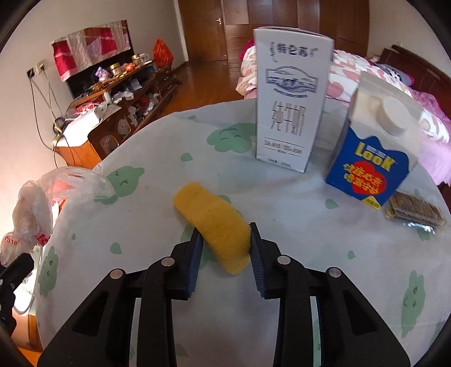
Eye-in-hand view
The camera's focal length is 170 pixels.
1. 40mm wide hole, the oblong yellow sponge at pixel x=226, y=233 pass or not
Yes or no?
Yes.
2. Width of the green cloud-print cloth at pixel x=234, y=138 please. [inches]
Around 2in.
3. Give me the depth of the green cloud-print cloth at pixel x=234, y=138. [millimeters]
Around 200mm.
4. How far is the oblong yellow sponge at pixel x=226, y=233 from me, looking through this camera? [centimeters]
Around 11cm.
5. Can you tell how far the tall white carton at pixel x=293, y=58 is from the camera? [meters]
Around 0.09m.
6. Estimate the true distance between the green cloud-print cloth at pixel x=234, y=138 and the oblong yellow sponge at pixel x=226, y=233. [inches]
Around 5in.
